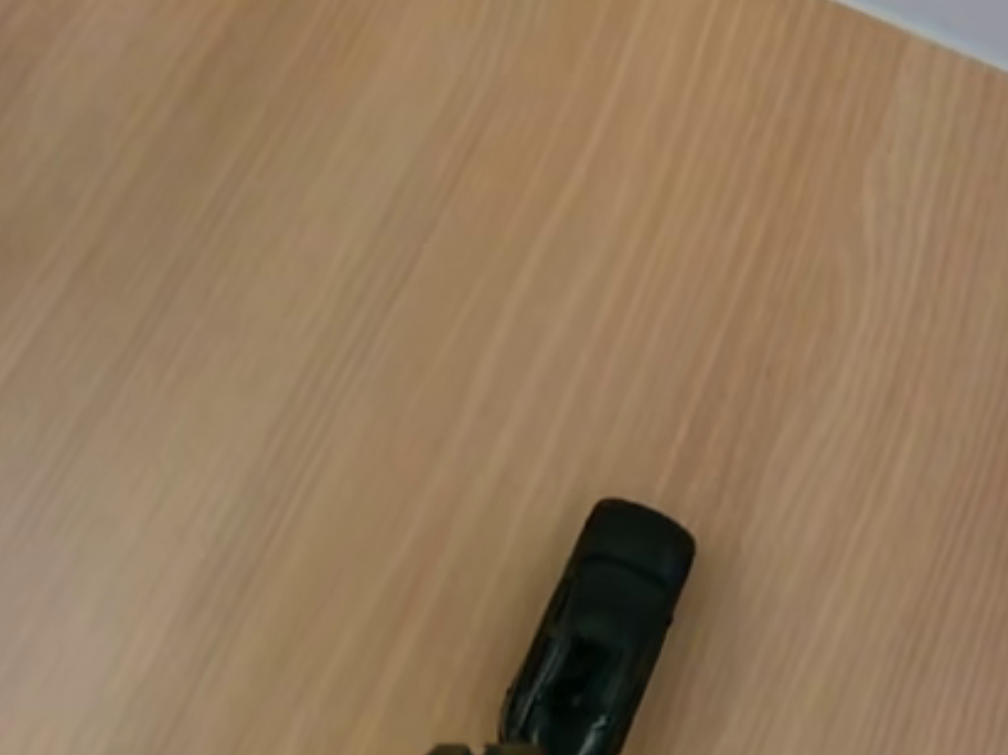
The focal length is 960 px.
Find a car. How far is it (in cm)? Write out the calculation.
Pixel: (603, 643)
Opposite edges: (541, 622), (653, 666)
Size in pixels = √((653 − 541)² + (666 − 622)²) = 120 px
Actual size ≈ 2.7 cm
Distance from the camera = focal length × actual size / size in pixels = 960 × 2.7 / 120 = 21.6 cm
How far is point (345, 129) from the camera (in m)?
0.258
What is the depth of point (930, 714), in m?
0.236
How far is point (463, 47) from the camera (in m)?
0.270
